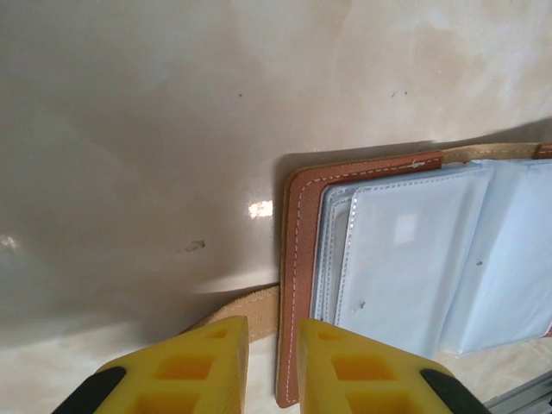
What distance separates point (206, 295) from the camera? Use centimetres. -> 10.5 cm
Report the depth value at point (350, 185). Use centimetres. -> 10.0 cm
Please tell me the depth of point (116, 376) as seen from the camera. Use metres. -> 0.061 m
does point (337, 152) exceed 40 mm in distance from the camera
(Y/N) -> Y
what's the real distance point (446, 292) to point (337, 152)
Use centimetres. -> 8.0 cm
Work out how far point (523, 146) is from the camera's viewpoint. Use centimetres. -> 12.5 cm
